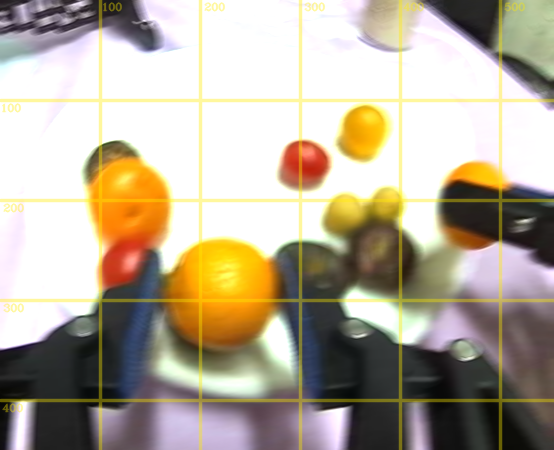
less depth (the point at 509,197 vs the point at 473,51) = point at 509,197
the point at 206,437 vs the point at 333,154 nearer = point at 206,437
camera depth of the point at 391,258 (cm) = 19
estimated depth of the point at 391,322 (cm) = 17
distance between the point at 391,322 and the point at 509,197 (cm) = 8
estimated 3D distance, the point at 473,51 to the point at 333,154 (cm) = 32
